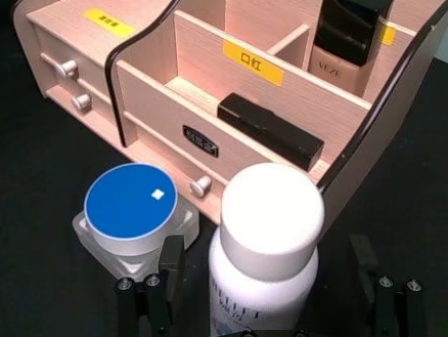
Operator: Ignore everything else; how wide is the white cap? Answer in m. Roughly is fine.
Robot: 0.04 m wide.
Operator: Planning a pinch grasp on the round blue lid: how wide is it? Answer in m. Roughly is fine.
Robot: 0.05 m wide.
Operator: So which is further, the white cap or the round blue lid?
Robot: That's the round blue lid.
